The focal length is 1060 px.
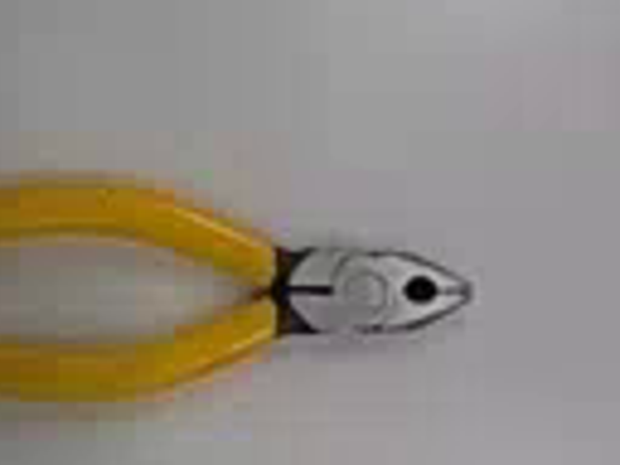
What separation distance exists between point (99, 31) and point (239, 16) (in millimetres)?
38

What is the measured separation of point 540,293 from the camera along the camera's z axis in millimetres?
334

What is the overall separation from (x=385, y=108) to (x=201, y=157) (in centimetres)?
6.0

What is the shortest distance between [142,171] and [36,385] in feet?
0.205

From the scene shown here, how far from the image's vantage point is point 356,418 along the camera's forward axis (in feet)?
0.976

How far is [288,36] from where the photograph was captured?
11.81 inches

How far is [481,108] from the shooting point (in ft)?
1.082

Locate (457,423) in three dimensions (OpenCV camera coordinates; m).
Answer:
(0.045, 0.058, 0.314)

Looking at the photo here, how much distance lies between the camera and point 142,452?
0.879ft

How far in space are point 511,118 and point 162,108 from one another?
11.6cm

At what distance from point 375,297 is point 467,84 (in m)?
0.083

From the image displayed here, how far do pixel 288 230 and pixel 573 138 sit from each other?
0.113 m

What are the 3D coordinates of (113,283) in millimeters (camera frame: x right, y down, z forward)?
(-46, 12, 269)

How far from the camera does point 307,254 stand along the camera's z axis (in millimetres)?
282

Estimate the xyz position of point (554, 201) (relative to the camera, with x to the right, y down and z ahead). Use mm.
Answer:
(81, -11, 341)

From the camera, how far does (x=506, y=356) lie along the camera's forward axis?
1.066 feet

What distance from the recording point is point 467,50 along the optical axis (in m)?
0.329

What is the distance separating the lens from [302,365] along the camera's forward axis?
0.291m
